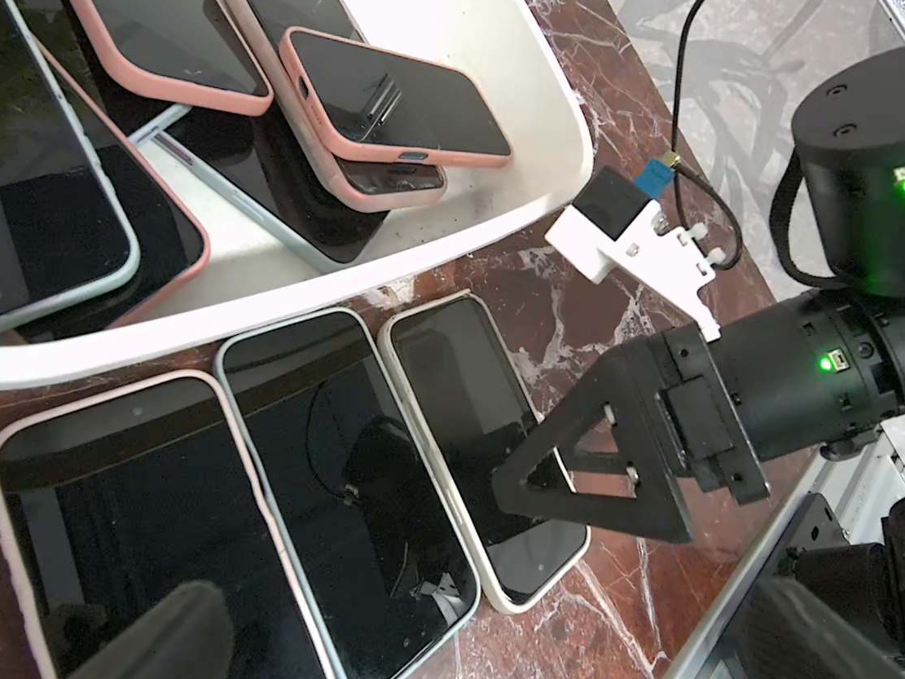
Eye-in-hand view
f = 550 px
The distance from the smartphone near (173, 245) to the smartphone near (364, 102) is 4.7 inches.
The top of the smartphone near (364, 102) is 2.0 inches above the work surface.
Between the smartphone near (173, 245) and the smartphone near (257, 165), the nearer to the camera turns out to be the smartphone near (173, 245).
